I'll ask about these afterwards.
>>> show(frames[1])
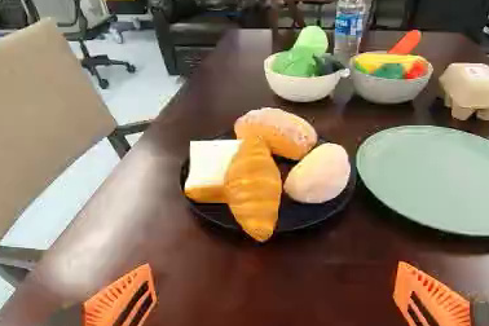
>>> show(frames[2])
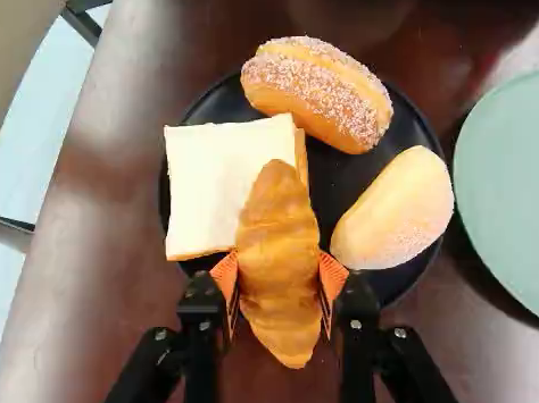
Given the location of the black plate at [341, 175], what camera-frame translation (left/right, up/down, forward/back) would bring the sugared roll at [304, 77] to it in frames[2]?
Right: 4.0 centimeters / down: 7.0 centimeters / forward: 4.4 centimeters
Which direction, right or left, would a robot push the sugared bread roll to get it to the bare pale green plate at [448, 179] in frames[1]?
Right
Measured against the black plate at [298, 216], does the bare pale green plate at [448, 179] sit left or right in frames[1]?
Right
